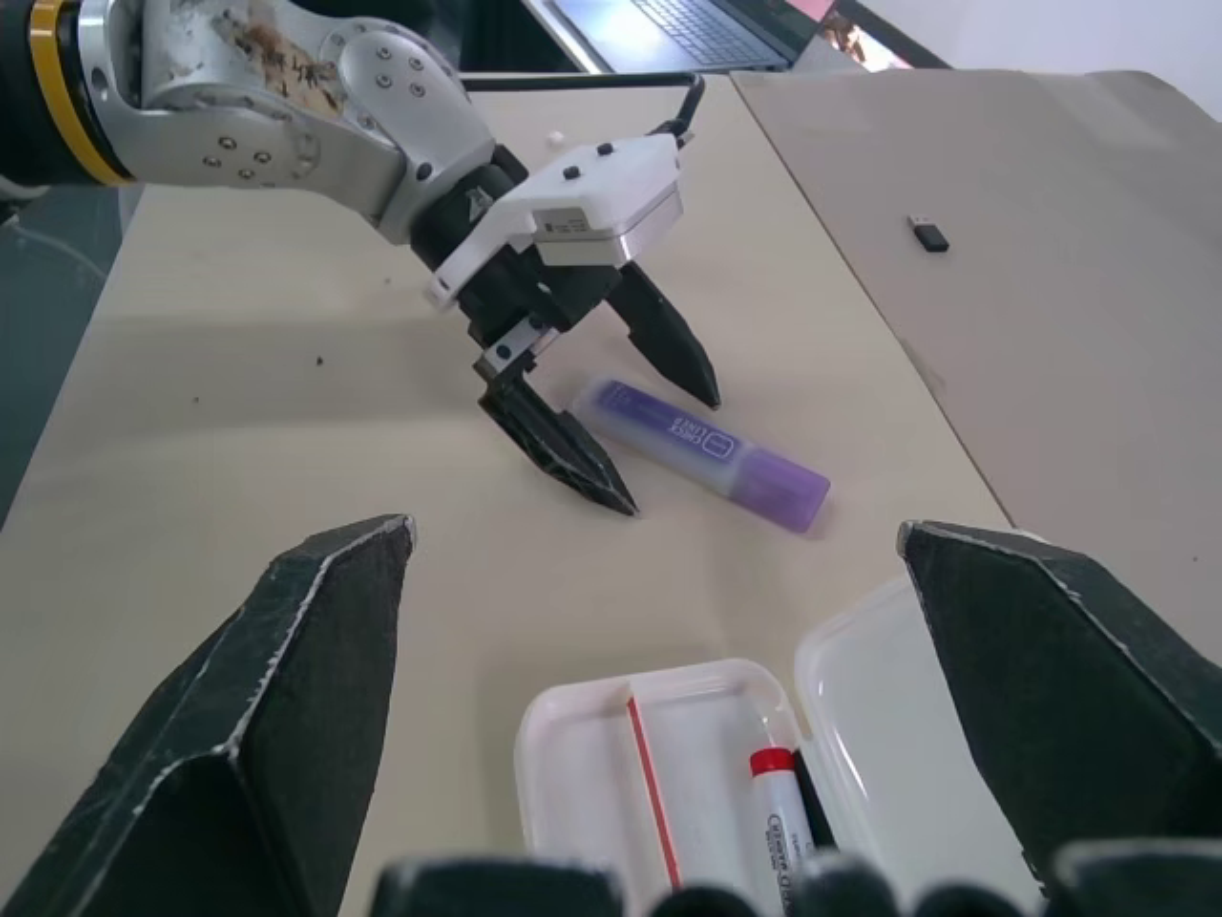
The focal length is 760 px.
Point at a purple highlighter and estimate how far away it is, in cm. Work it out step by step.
Position in the image: (732, 467)
Opposite edges: (583, 392), (817, 509)
Size in pixels = √((817 − 583)² + (509 − 392)²) = 262 px
Physical size ≈ 10.9 cm
Distance from the camera = focal length × physical size / size in pixels = 760 × 10.9 / 262 = 31.6 cm
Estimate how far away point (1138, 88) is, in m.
0.663
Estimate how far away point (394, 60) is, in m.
0.264
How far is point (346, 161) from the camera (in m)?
0.267
